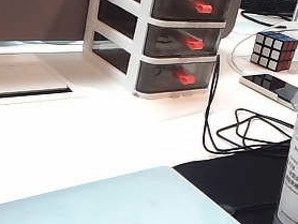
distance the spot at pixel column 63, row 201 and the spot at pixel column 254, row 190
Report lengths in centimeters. 18.7
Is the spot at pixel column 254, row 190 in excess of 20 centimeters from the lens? yes
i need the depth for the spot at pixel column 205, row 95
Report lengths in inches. 27.2
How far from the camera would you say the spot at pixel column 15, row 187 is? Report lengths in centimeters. 40.4
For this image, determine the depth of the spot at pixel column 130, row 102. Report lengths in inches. 24.2
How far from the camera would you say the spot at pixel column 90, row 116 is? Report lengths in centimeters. 55.5
